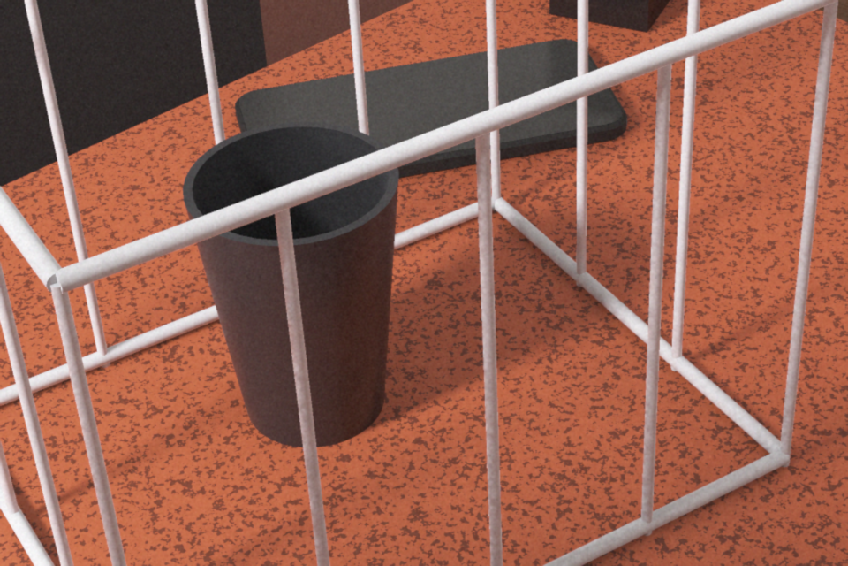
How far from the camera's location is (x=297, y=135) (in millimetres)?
592

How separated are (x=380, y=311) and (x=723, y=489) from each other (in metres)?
0.123

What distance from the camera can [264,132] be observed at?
0.590 m

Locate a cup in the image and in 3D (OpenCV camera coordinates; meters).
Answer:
[325,277], at (-0.030, -0.002, 0.551)

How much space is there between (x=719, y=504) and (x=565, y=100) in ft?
0.598

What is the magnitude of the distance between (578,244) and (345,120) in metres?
0.138

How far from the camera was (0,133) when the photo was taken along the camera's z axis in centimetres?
115.3

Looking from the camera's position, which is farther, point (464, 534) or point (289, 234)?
point (464, 534)

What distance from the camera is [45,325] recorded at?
66.2cm

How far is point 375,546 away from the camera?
56.7 cm

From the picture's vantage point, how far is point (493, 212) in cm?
70.5

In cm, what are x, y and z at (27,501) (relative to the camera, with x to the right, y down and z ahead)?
(-13.0, 7.2, 59.0)

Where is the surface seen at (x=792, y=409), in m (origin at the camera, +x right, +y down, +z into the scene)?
(0.117, 0.040, 0.571)

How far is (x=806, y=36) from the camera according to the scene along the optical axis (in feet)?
2.618

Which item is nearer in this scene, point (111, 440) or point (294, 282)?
point (294, 282)

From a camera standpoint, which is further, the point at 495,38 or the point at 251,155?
the point at 495,38

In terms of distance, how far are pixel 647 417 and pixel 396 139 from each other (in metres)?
0.235

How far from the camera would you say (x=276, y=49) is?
2.246 meters
